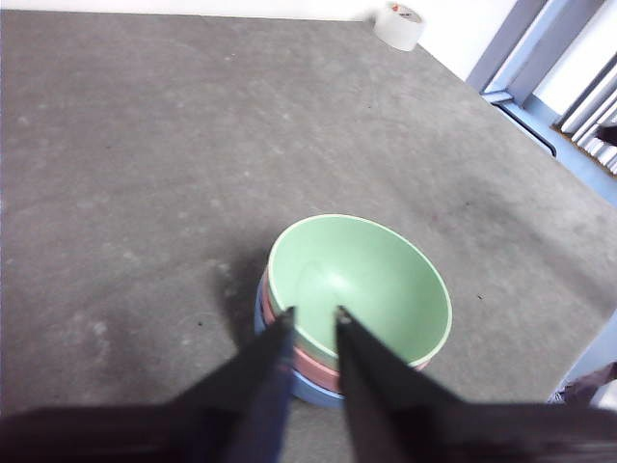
Wrist camera up/down from the tool axis toward the blue bowl seen at 305,390: down
sideways move to the green bowl seen at 331,260: right 14 millimetres
tool tip to the blue bowl seen at 305,390 along axis: 167 millimetres
the green bowl seen at 331,260 forward distance from tips along the gripper's axis: 284 millimetres
end effector lateral offset to the blue bowl seen at 305,390: left 9 millimetres
